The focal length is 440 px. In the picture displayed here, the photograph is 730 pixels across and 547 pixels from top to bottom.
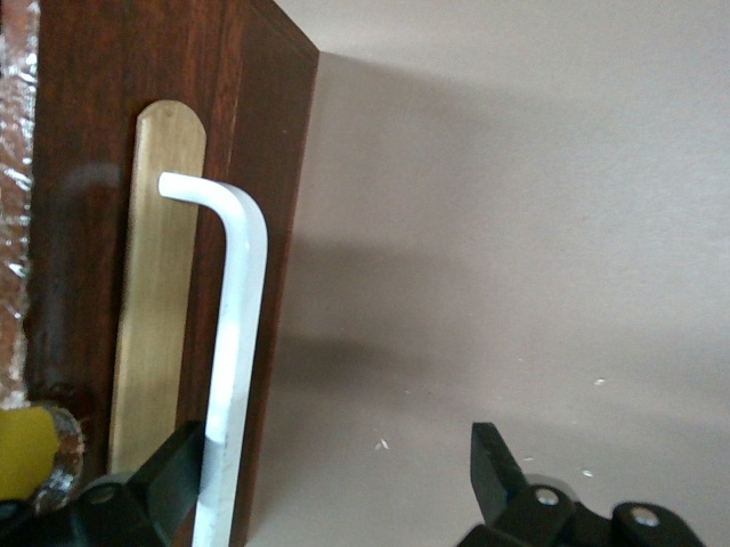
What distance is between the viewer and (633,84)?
223 mm

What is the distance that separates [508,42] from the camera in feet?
0.778

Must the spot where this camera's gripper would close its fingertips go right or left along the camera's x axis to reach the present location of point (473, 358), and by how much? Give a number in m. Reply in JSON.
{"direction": "right", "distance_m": 0.072}

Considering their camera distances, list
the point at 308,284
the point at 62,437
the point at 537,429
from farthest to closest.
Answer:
the point at 308,284 → the point at 537,429 → the point at 62,437

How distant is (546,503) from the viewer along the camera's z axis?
0.102 metres

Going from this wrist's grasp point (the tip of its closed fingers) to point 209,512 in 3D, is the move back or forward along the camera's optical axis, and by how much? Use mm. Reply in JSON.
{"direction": "back", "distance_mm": 22}

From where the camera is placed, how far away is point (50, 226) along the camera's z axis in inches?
4.42

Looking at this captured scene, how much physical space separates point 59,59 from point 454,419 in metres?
0.246

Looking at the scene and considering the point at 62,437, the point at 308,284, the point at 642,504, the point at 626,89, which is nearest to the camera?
the point at 642,504

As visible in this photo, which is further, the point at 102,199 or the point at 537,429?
the point at 537,429

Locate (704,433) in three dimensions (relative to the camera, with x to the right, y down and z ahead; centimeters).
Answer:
(17.5, 8.1, 22.9)

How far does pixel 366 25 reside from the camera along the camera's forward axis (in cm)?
25.8

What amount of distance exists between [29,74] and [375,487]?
271 millimetres

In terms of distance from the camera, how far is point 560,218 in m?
0.239

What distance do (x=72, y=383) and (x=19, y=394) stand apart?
14mm

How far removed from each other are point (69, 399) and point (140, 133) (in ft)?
0.263

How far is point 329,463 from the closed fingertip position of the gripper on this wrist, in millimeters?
142

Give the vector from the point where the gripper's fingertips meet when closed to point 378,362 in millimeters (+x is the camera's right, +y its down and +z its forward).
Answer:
(16, -10, 111)

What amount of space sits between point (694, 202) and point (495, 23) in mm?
139

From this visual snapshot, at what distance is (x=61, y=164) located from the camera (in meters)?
0.112

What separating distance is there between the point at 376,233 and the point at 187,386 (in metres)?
0.141

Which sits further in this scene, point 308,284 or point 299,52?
point 308,284

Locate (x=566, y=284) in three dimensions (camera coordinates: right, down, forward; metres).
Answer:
(0.108, 0.003, 0.241)

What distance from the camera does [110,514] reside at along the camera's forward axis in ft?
0.316

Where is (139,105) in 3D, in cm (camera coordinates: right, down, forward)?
(-6.9, -5.2, 13.2)

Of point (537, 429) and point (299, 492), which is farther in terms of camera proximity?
point (299, 492)

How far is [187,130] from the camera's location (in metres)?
0.150
